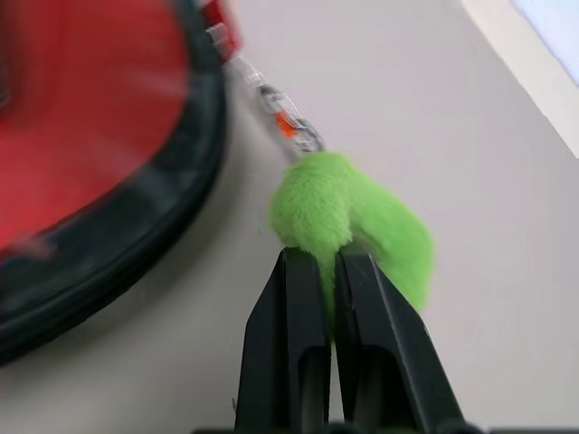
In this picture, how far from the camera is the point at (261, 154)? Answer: Approx. 13 cm.
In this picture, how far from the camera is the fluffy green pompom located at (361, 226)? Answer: Approx. 10 cm.
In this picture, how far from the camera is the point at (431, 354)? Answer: Approx. 6 cm.
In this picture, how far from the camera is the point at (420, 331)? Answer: Approx. 7 cm.
